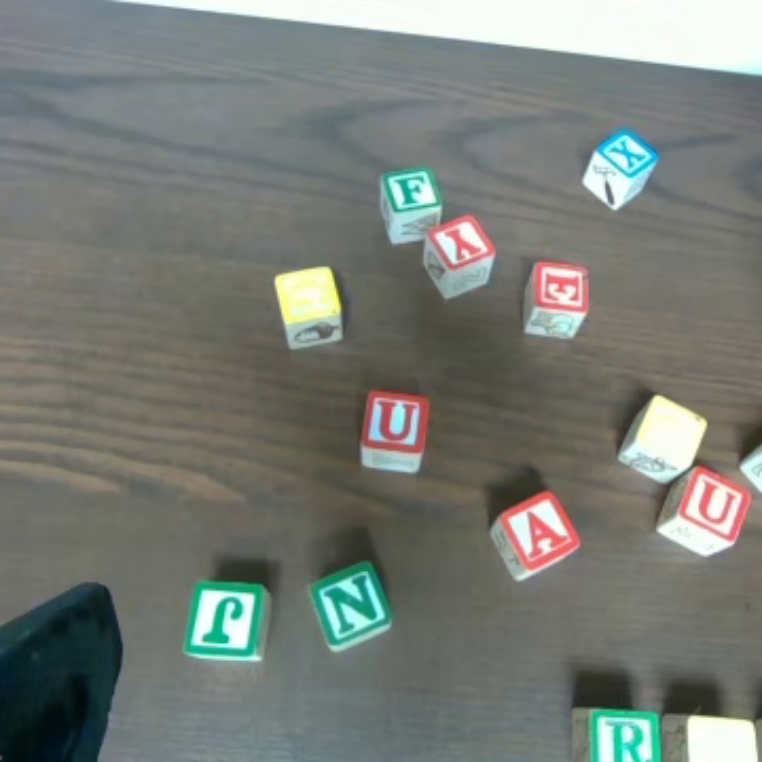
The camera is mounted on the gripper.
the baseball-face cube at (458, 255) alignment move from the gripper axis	9 millimeters right / 32 millimeters down
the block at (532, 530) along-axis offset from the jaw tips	186 millimeters
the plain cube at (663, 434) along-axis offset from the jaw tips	227 millimeters
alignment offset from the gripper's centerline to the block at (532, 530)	42 millimeters right / 130 millimeters down
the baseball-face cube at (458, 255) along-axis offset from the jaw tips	301 millimeters
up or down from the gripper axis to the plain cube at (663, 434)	down
